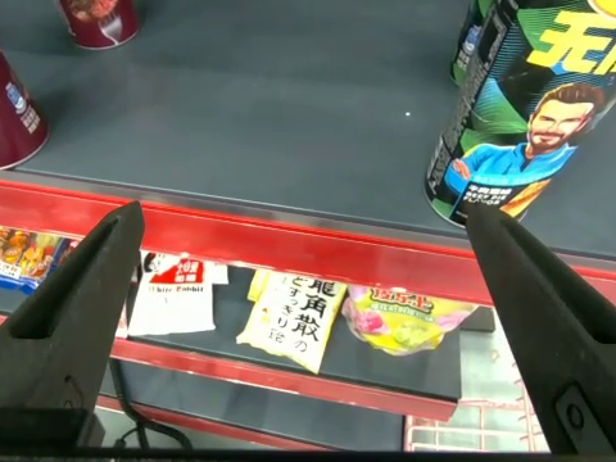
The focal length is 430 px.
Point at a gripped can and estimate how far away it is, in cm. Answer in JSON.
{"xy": [564, 50], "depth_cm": 15.6}
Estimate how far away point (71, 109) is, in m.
0.348
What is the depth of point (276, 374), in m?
0.649
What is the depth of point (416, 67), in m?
0.352
